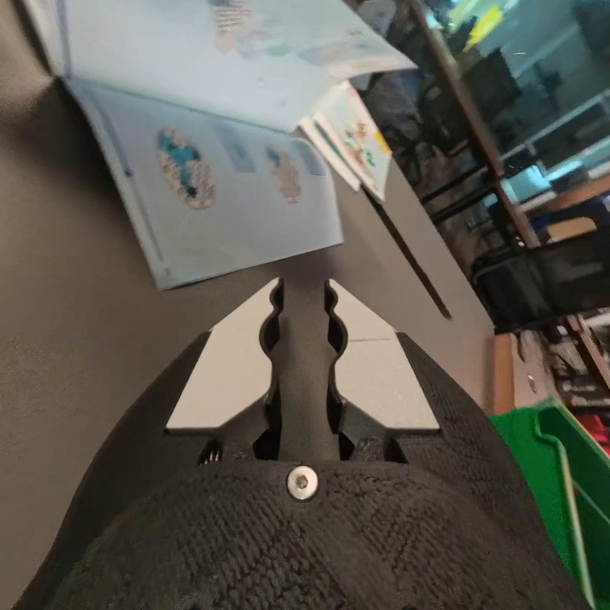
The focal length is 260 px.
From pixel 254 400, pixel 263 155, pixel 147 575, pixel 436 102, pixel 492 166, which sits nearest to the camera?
pixel 147 575

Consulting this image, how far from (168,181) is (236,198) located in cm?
4.1

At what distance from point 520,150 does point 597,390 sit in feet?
13.577

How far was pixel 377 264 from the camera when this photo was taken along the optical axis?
280mm

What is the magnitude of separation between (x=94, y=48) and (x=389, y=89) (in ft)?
14.756

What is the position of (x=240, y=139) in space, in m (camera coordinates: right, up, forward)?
(-0.048, 0.121, 0.188)

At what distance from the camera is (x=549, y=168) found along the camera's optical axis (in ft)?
4.515

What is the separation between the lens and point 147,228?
0.130m

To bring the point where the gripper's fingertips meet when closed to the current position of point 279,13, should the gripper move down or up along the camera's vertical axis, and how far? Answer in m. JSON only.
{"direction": "up", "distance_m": 0.124}

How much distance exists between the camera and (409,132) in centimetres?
325.1

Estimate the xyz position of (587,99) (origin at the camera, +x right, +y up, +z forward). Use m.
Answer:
(4.255, 3.093, 3.854)

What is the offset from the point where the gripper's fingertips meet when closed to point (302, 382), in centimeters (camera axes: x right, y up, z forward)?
(-0.1, -6.3, 1.2)

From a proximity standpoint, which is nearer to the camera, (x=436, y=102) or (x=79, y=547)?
(x=79, y=547)

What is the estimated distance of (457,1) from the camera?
411.9 centimetres

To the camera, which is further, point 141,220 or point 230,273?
point 230,273

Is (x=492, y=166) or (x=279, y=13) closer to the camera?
(x=279, y=13)

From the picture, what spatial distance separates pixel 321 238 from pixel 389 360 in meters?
0.161

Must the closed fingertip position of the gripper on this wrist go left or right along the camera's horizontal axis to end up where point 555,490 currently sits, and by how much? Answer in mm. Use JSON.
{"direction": "right", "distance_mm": 117}

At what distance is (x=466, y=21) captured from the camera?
4.072 meters

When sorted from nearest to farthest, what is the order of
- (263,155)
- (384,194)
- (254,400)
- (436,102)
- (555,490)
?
(254,400)
(555,490)
(263,155)
(384,194)
(436,102)

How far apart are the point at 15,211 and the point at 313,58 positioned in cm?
17.3

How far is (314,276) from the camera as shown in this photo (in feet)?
0.679

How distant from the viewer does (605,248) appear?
1259 mm

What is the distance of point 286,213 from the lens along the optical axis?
0.648ft

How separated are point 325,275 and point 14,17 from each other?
0.216m

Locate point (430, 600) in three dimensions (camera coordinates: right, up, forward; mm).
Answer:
(18, -43, 37)

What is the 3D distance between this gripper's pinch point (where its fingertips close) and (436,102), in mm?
2994
